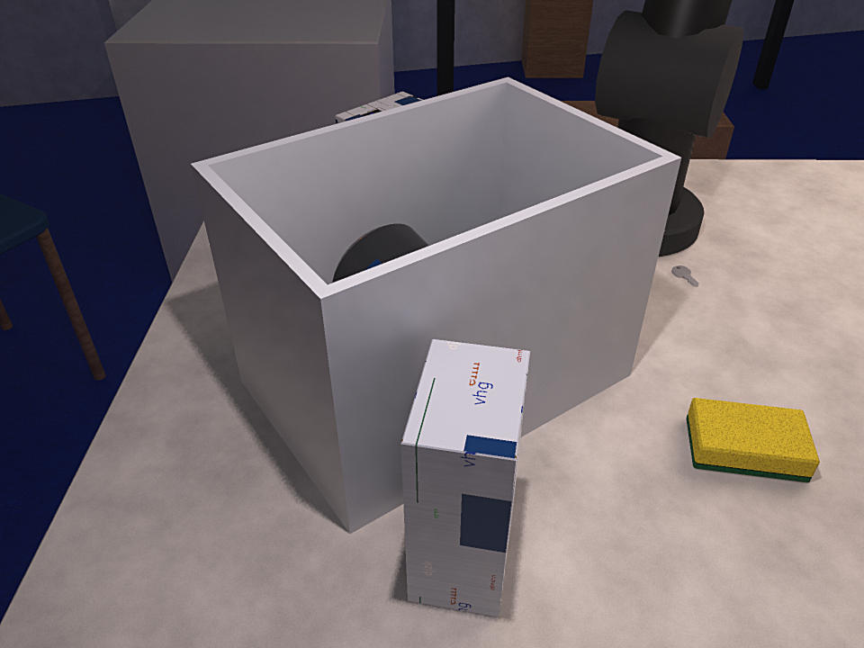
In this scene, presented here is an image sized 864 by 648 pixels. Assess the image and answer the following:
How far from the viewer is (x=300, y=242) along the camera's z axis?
607mm

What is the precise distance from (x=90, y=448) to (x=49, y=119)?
2944 millimetres

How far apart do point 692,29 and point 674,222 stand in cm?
20.7

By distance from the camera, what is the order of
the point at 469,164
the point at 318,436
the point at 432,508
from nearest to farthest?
the point at 432,508
the point at 318,436
the point at 469,164

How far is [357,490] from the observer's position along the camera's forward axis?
513mm

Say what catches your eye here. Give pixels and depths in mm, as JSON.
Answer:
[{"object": "sponge", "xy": [751, 440], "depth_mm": 573}, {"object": "key", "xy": [684, 274], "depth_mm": 789}]

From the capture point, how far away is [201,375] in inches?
26.39

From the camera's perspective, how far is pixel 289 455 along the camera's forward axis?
59.5 centimetres

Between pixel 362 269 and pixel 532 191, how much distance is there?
0.664ft

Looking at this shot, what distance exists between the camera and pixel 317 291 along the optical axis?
15.87 inches

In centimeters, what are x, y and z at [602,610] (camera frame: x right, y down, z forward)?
(11.6, 19.5, 48.9)

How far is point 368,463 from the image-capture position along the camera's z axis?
19.81 inches

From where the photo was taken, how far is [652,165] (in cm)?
52.1

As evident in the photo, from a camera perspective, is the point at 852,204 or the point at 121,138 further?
the point at 121,138

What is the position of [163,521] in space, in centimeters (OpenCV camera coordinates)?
(-20.4, 15.0, 54.5)

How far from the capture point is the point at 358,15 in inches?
71.64

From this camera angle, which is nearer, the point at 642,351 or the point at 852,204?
the point at 642,351

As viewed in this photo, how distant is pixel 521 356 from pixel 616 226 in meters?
0.15
